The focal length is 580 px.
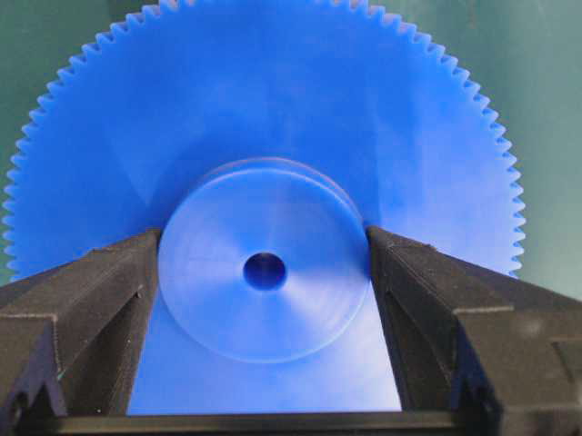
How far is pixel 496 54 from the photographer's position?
0.23 meters

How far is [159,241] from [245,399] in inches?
2.60

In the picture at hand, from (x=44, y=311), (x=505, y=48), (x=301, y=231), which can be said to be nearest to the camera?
(x=44, y=311)

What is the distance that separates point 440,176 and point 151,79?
0.301 ft

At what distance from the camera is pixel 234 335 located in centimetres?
17.1

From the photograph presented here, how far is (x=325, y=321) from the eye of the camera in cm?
16.9

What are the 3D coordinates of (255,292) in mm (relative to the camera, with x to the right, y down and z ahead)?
(-7, 22, 167)

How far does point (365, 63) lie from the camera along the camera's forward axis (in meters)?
0.17

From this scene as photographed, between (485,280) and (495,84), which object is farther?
(495,84)

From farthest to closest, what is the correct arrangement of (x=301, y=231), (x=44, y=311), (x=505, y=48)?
(x=505, y=48) → (x=301, y=231) → (x=44, y=311)

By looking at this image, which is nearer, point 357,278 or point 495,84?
point 357,278

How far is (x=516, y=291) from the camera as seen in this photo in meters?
0.10

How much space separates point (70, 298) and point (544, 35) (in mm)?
200

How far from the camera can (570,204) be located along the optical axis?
0.783 ft

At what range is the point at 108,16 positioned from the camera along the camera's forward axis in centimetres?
23.3

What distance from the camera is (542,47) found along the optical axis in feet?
0.73

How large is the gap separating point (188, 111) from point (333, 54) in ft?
0.15

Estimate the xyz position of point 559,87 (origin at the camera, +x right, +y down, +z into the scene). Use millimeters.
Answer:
(110, -50, 227)

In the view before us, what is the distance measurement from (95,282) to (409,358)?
0.233 ft

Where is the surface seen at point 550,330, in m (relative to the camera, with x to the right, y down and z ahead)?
(0.042, 0.018, 0.090)

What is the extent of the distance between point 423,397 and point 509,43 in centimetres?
15.7

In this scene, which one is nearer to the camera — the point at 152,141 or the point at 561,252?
the point at 152,141

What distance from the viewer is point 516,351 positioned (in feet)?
0.29
